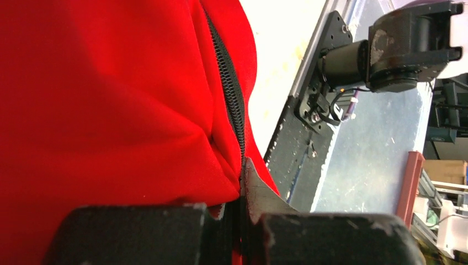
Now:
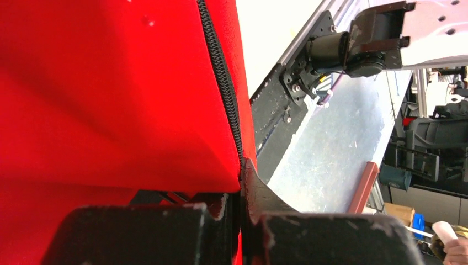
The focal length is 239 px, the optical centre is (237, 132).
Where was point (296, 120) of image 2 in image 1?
[322, 148]
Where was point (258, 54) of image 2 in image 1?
[264, 99]
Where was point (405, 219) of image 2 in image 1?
[457, 174]
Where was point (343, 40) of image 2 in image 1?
[362, 53]
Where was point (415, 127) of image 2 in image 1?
hidden
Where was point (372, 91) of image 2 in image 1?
hidden
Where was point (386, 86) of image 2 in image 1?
hidden
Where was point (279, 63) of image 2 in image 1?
[291, 95]
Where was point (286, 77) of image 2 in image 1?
[302, 109]
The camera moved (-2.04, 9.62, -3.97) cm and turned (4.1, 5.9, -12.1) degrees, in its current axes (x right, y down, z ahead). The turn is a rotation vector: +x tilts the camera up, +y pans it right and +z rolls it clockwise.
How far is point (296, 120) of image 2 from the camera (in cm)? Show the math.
In image 1: (322, 148)
Lens distortion: small
Without the rotation = (322, 148) rotated by (-4.1, -5.9, 12.1) degrees = (289, 179)
Shift in y = 179 − 120 = 59 px
Pixels from centre = 179 − 132 = 47 px
Depth = (focal length × move down − pixels from centre × move ahead) ÷ shift = (239 × 9.62 − 47 × (-3.97)) ÷ 59 = (2299.18 − (-186.59)) ÷ 59 = 2485.77 ÷ 59 = 42.1 cm
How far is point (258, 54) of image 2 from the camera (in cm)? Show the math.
In image 1: (264, 99)
Lens distortion: small
Without the rotation = (264, 99) rotated by (-4.1, -5.9, 12.1) degrees = (244, 120)
Shift in y = 120 − 54 = 66 px
Pixels from centre = 120 − 132 = -12 px
Depth = (focal length × move down − pixels from centre × move ahead) ÷ shift = (239 × 9.62 − (-12) × (-3.97)) ÷ 66 = (2299.18 − 47.64) ÷ 66 = 2251.54 ÷ 66 = 34.1 cm
